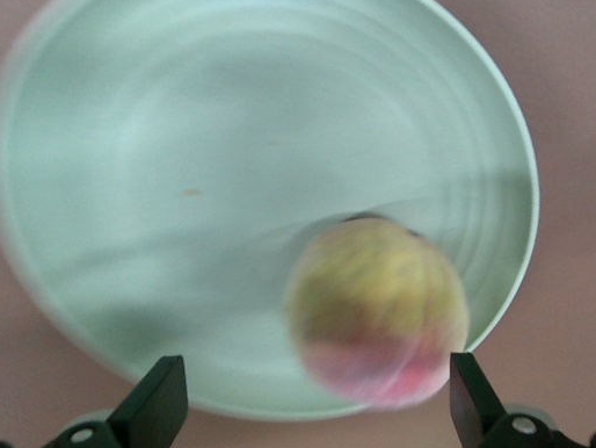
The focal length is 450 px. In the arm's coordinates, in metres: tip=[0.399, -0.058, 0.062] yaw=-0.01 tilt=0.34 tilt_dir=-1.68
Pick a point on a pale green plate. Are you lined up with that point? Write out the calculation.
Pale green plate: pixel (223, 95)
Where the gripper would land: (320, 349)
Offset right in the image ≈ -0.042 m
Offset up in the image ≈ 0.083 m
Image right, in the arm's axes = (cos(yaw), sin(yaw)) = (cos(-0.01), sin(-0.01)) = (1.000, -0.010)
Image up, in the arm's axes = (-sin(yaw), cos(yaw)) = (0.010, 1.000)
Move = offset right × image right + offset up × image up = -0.042 × (1.000, -0.010) + 0.083 × (0.010, 1.000) = (-0.041, 0.083) m
Target = tip + move = (0.399, -0.058) + (-0.041, 0.083) = (0.358, 0.025) m
Length of the move = √((-0.041)² + 0.083²) = 0.093 m
Lined up (within 0.02 m)? 0.093 ≥ 0.02, so no
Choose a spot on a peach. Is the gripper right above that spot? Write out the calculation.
Peach: pixel (377, 310)
Where the gripper would land: (320, 349)
Offset right in the image ≈ 0.022 m
Offset up in the image ≈ 0.015 m
Image right, in the arm's axes = (cos(yaw), sin(yaw)) = (cos(-0.01), sin(-0.01)) = (1.000, -0.010)
Image up, in the arm's axes = (-sin(yaw), cos(yaw)) = (0.010, 1.000)
Move = offset right × image right + offset up × image up = 0.022 × (1.000, -0.010) + 0.015 × (0.010, 1.000) = (0.022, 0.015) m
Target = tip + move = (0.399, -0.058) + (0.022, 0.015) = (0.421, -0.043) m
Length of the move = √(0.022² + 0.015²) = 0.027 m
Lined up (within 0.02 m)? 0.027 ≥ 0.02, so no
